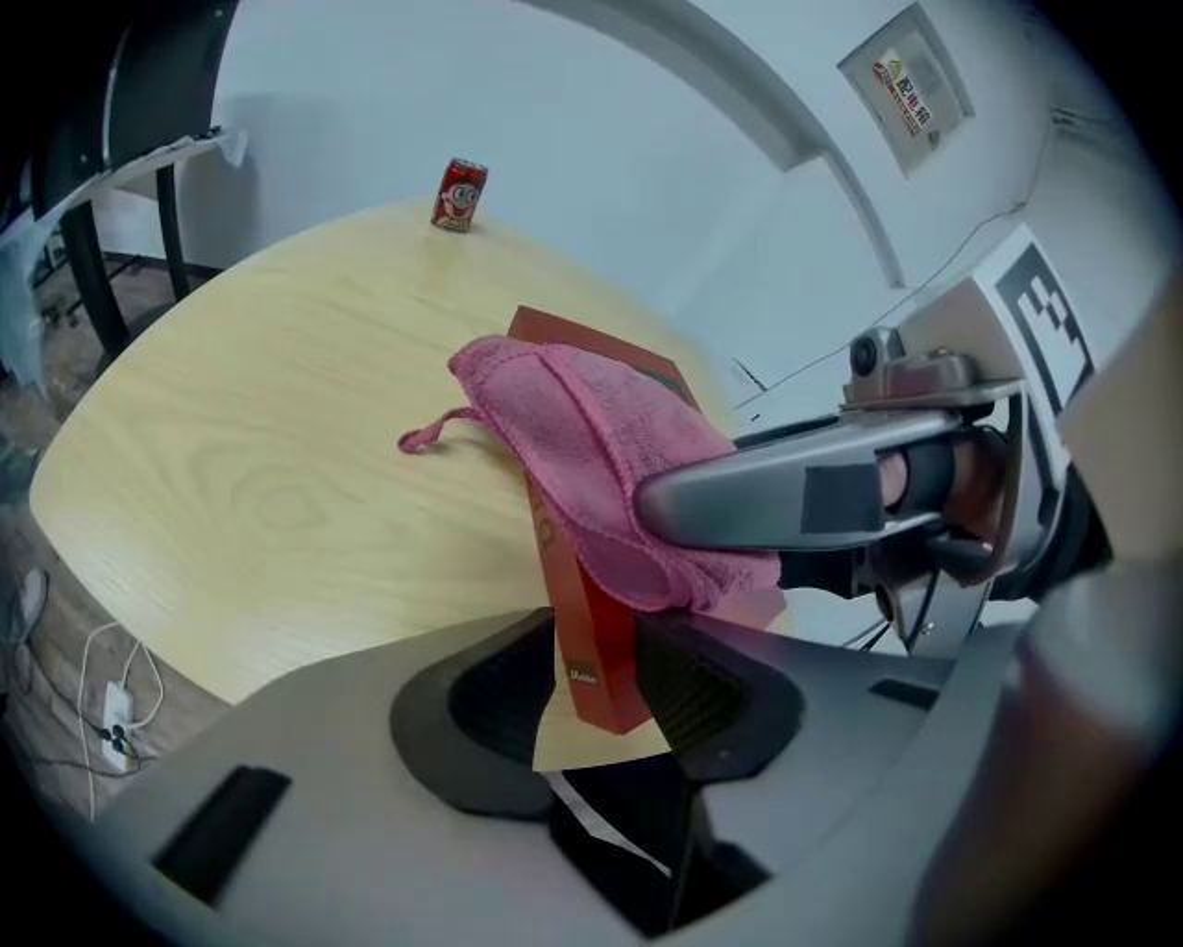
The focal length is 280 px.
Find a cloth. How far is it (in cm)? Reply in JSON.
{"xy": [588, 426], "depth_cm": 9.4}
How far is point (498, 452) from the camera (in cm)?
15.9
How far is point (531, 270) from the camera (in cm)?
31.0
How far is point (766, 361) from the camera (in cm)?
104.9
